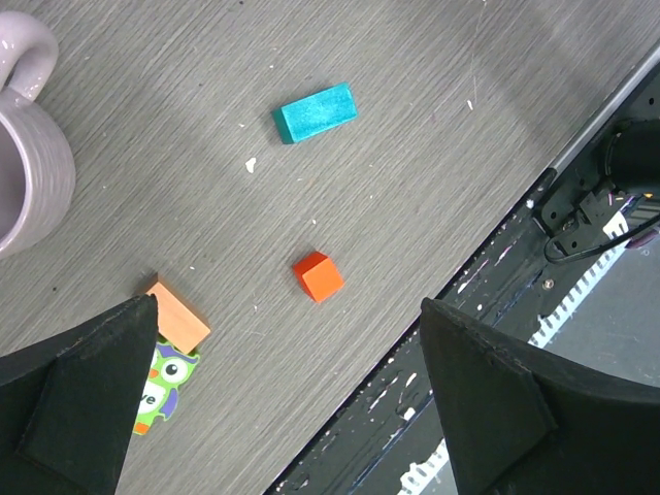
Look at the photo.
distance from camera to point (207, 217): 305 mm
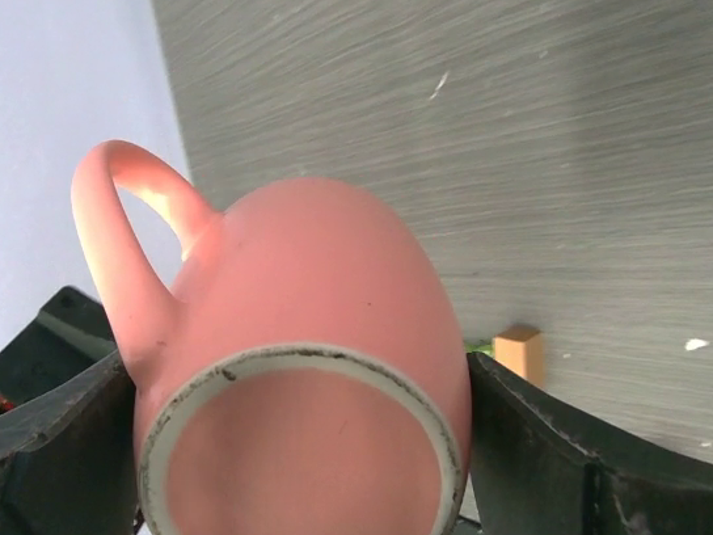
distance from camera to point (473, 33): 397 mm
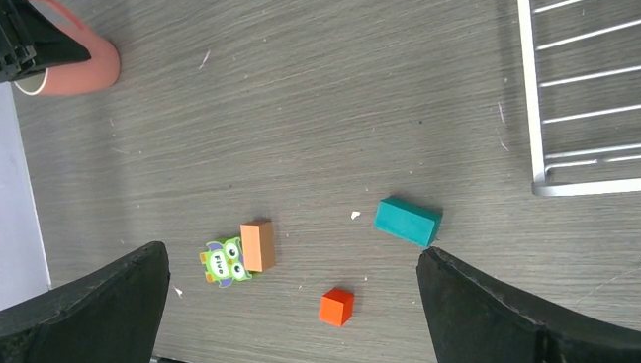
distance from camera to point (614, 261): 315 mm
